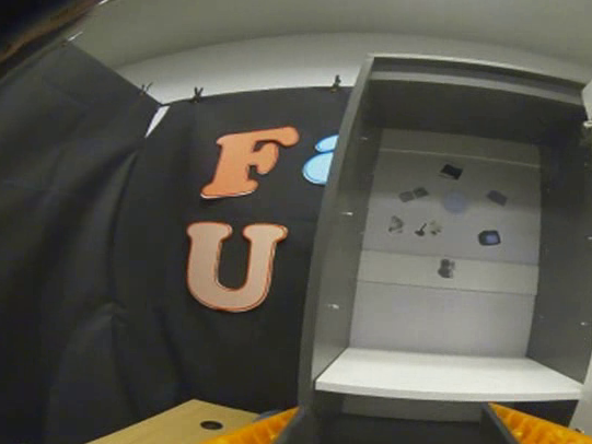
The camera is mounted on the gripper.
(1) Which of the spot at pixel column 507, row 90 and the spot at pixel column 474, row 220 is at the front, depth-wise?
Solution: The spot at pixel column 507, row 90.
(2) Which of the spot at pixel column 220, row 258 and the spot at pixel column 513, row 173 is at the front, depth-wise?
Solution: The spot at pixel column 513, row 173.
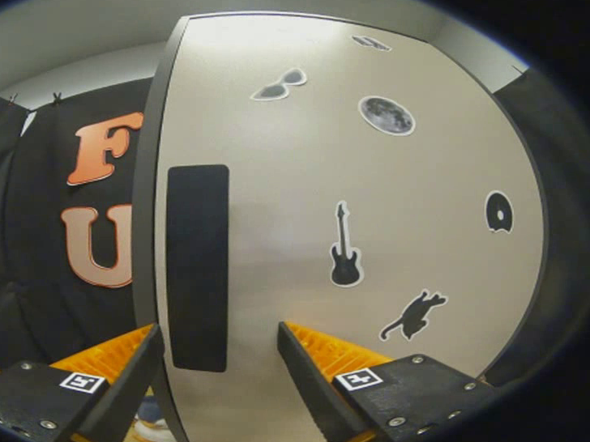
(3) Which of the spot at pixel column 19, row 123 and the cabinet door at column 345, row 238 is at the front, depth-wise?
Solution: The cabinet door at column 345, row 238.
(4) Which of the spot at pixel column 440, row 251 and the spot at pixel column 27, row 208 is at the front, depth-wise?
Solution: The spot at pixel column 440, row 251.
